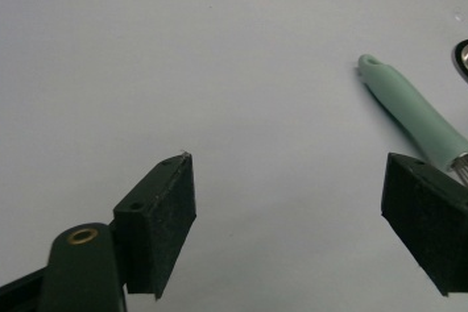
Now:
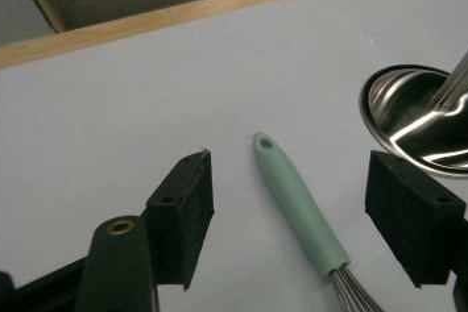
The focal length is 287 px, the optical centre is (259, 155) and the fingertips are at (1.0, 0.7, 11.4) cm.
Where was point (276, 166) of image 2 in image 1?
[388, 78]
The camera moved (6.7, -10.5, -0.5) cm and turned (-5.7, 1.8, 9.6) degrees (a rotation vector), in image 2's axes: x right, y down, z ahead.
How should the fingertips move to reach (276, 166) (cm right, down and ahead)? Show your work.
Same point in image 1: (388, 78)
Lens distortion: small
Without the rotation = (388, 78) rotated by (5.7, -1.8, -9.6) degrees = (364, 27)
Disparity in y = 27 - 166 = -139 px
Pixels from centre = 27 - 155 = -128 px
Depth = (focal length * move down - pixels from centre * move ahead) / disparity = (287 * (-10.5) - (-128) * (-0.5)) / (-139) = (-3013.5 - 64) / (-139) = -3077.5 / (-139) = 22.1 cm
Right of the camera = (x - centre x) * depth / focal length = (276 - 259) * 22.1 / 287 = 1.3 cm
Down from the camera = (y - centre y) * depth / focal length = (166 - 155) * 22.1 / 287 = 0.8 cm
Offset = (right, down, depth) - fingertips = (1.3, 0.8, 22.1) - (1.0, 0.7, 11.4) = (0.3, 0.1, 10.7) cm
Between the fingers? no
